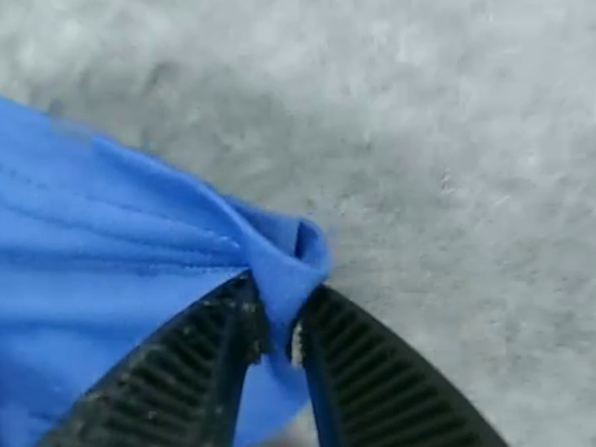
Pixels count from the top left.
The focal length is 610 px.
1. Please report the distance between the lens and point <489, 309>.
Approximately 15.8 cm.
2. How long would a straight line from point <247, 173> to point <81, 8> be?
approx 5.4 cm
3. What is the true 3D distance from point <489, 309> to point <267, 44>?
About 8.7 cm, straight-line.
4. Does the gap between the lens and point <482, 82> exceed 6.1 cm? Answer yes or no.
Yes.
